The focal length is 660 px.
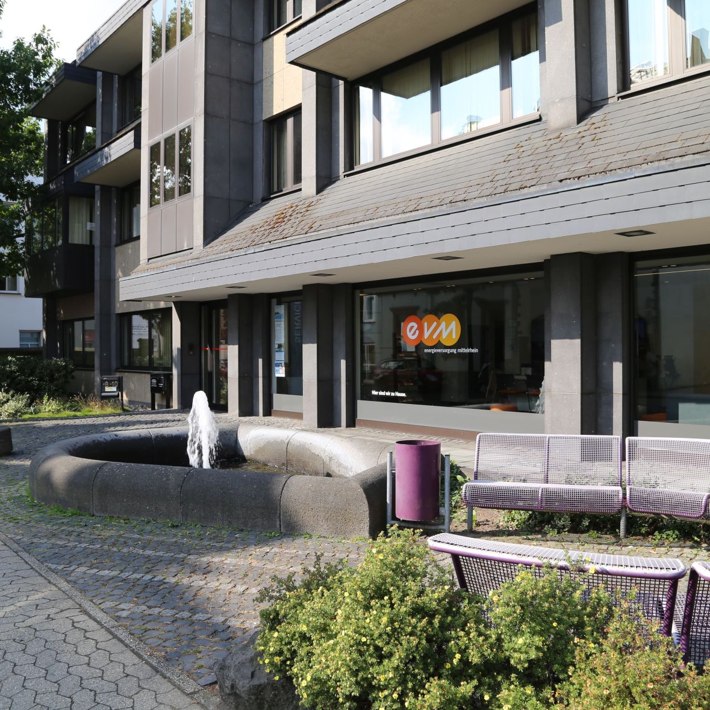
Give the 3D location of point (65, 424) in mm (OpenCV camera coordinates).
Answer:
(-7004, 1693, 15992)

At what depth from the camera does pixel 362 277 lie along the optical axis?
43.8ft

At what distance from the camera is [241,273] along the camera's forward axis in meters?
13.6

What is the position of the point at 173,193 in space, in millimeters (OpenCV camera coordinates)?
(-4922, -4399, 17922)

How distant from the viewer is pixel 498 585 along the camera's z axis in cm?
321

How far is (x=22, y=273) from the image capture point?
1099 inches

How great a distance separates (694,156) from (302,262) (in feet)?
22.3

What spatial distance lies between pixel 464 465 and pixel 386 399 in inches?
178

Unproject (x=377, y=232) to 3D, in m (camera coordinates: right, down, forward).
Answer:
(0.37, -1.96, 10.53)

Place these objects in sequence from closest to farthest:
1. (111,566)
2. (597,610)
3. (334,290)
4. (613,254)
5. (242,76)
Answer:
(597,610)
(111,566)
(613,254)
(334,290)
(242,76)

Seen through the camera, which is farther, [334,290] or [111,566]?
[334,290]

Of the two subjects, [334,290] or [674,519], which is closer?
[674,519]

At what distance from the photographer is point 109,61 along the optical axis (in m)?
23.0

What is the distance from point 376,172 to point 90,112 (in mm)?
18365

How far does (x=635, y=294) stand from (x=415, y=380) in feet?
15.4

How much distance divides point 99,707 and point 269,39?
1670cm

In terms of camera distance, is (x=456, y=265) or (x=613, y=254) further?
(x=456, y=265)

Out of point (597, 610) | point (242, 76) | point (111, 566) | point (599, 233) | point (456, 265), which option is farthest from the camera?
point (242, 76)

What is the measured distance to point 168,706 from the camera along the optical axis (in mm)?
3316

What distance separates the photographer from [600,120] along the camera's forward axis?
9.41m

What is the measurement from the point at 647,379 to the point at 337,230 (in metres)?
5.46

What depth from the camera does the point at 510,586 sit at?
2.81 meters

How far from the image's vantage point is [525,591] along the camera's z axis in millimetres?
2811
